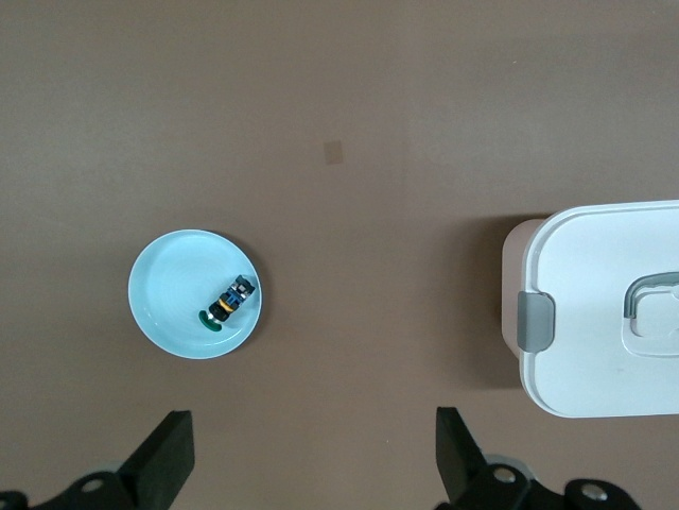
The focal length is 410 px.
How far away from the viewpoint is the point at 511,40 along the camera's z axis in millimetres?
536

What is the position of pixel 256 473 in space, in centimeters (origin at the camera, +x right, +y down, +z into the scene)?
(-13.5, 33.3, 63.7)

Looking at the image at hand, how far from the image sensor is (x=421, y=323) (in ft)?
1.962

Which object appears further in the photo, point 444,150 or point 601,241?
point 444,150

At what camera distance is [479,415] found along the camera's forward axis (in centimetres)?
62.3

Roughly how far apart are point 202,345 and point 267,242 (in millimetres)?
178

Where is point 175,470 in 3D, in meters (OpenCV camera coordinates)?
(-0.055, 0.069, 0.134)

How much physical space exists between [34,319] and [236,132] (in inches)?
15.82

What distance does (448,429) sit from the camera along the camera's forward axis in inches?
5.14

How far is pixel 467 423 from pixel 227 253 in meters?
0.439

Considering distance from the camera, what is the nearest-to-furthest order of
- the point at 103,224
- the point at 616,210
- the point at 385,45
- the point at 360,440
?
the point at 616,210
the point at 385,45
the point at 103,224
the point at 360,440

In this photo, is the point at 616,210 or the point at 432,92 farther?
the point at 432,92

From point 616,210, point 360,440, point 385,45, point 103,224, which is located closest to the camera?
point 616,210

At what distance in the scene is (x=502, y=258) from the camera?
1.909 ft

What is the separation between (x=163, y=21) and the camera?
52.9cm

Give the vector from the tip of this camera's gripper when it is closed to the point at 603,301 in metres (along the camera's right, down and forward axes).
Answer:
(0.290, -0.018, 0.274)

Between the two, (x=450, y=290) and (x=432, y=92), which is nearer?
(x=432, y=92)

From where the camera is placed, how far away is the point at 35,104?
54.5cm

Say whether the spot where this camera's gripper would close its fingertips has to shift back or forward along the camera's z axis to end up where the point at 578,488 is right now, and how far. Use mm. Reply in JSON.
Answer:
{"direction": "back", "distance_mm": 67}

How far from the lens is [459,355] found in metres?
0.607

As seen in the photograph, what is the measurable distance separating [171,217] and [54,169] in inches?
6.69

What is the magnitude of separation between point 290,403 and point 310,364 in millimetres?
69

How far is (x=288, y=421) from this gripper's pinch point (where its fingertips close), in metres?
0.499

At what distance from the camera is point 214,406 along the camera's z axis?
0.618 meters

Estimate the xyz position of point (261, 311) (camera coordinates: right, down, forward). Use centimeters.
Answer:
(-11.7, 7.5, 59.4)

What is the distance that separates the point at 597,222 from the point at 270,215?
39.5cm

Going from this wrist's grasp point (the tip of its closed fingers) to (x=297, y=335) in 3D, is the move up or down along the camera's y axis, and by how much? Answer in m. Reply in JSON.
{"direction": "down", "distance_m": 0.048}
